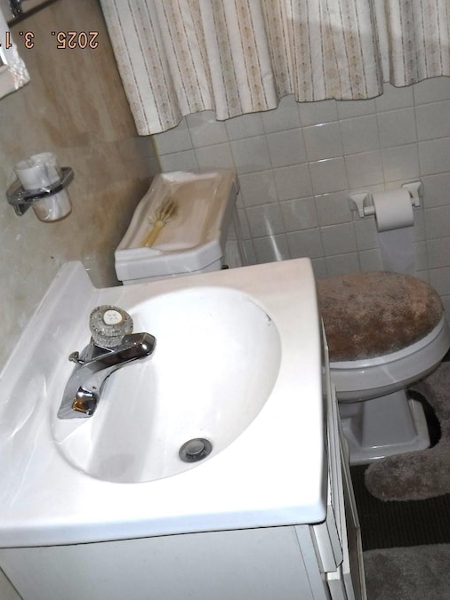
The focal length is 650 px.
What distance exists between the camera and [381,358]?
5.29ft

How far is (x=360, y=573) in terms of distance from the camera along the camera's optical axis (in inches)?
53.8

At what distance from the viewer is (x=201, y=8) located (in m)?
1.73

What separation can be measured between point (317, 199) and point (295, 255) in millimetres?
217

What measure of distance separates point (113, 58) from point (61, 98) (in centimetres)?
51

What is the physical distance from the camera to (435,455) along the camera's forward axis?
1.84 m

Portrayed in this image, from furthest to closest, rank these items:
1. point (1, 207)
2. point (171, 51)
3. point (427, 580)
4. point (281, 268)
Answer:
1. point (171, 51)
2. point (427, 580)
3. point (281, 268)
4. point (1, 207)

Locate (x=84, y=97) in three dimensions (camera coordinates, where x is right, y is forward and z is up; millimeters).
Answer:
(-320, 1494, 461)

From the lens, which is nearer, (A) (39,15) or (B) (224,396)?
(B) (224,396)

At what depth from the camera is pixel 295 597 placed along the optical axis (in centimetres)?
83

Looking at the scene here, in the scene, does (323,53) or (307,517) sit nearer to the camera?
(307,517)

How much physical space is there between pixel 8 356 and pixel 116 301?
0.94ft

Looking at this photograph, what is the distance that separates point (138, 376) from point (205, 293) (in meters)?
0.19

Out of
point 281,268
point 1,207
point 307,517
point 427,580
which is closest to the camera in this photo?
point 307,517

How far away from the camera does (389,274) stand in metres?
1.84

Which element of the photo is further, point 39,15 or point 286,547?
point 39,15

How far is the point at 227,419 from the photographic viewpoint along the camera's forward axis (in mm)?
1043

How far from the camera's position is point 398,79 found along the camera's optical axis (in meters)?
1.80

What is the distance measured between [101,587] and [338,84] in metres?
1.45

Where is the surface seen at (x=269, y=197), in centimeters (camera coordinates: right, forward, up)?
(15, 212, 33)

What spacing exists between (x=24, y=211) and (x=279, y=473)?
579 millimetres

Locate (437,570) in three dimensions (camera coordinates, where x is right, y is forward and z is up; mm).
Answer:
(515, 1537, -657)

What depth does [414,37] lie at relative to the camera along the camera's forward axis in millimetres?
1760
